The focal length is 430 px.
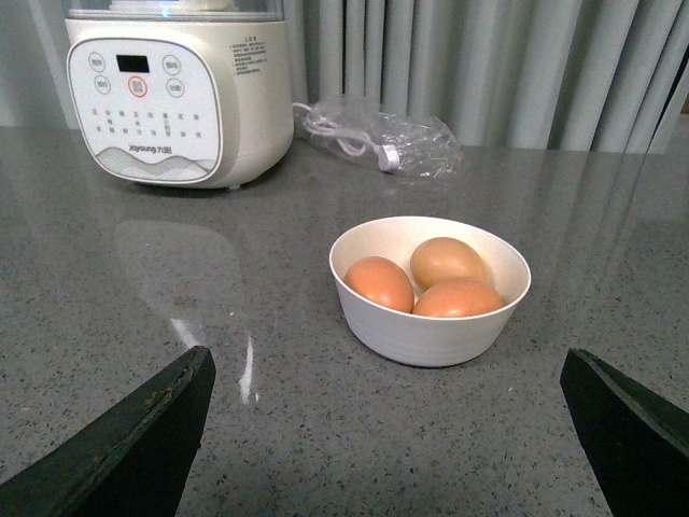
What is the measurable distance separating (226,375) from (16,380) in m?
0.11

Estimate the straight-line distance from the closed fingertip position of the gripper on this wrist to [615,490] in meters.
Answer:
0.05

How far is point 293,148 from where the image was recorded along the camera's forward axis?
627mm

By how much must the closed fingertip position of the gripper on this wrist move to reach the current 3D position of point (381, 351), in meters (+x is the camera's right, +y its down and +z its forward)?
(0.013, 0.027, 0.144)

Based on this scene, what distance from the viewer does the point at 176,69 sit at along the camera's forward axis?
0.38 metres

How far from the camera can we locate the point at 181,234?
0.39m

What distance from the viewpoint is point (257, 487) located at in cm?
18.3

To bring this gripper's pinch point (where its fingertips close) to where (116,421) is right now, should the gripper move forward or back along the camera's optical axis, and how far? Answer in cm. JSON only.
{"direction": "back", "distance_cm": 2.7}

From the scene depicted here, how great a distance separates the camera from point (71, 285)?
1.028 feet

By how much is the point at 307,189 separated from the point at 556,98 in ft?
1.34

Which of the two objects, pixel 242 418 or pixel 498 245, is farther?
pixel 498 245

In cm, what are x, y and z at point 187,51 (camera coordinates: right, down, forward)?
(-13.7, -18.5, 36.8)

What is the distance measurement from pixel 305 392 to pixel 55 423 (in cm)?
12.4

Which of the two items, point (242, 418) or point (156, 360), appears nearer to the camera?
point (242, 418)

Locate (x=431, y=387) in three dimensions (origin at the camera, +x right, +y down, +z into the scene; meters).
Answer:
(0.047, 0.067, 0.234)

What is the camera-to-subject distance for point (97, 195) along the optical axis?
462 mm

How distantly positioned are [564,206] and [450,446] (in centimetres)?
35.1

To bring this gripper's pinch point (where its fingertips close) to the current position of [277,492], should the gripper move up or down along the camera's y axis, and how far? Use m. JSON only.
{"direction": "down", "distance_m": 0.075}

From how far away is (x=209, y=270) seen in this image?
0.33 m

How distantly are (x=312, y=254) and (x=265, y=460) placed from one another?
0.19 meters

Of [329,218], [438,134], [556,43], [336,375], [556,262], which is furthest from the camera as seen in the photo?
[556,43]

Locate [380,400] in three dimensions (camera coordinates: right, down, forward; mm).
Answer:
(19, 72, 226)

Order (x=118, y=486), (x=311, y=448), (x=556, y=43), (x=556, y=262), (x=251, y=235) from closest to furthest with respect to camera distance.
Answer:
(x=118, y=486)
(x=311, y=448)
(x=556, y=262)
(x=251, y=235)
(x=556, y=43)

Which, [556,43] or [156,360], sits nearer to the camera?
[156,360]

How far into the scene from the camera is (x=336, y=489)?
18.3cm

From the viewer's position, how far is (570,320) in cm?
28.7

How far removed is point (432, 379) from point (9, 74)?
2.725ft
